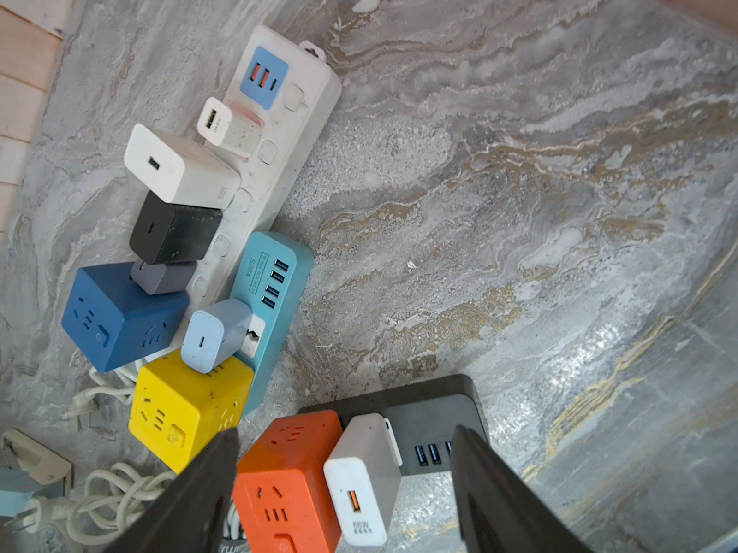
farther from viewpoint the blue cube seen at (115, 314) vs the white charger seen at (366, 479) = blue cube
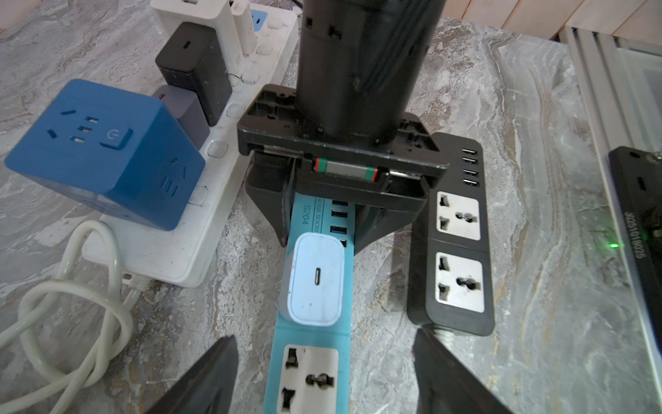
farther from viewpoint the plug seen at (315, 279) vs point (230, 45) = point (230, 45)
